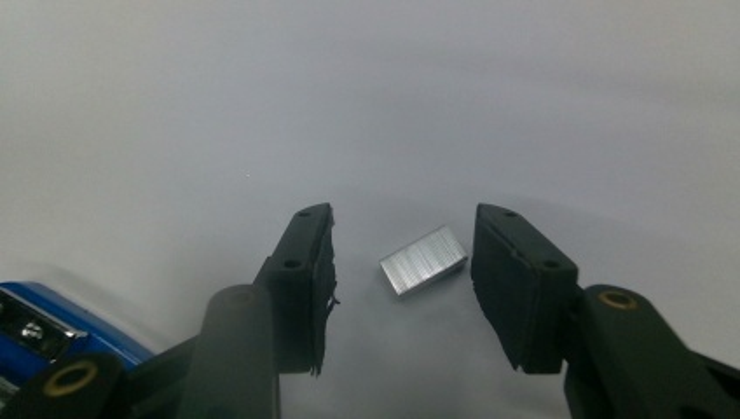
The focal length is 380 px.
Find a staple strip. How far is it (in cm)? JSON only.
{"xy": [423, 259], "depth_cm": 11.3}
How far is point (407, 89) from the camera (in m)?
0.147
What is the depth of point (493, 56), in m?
0.149
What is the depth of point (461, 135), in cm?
13.7
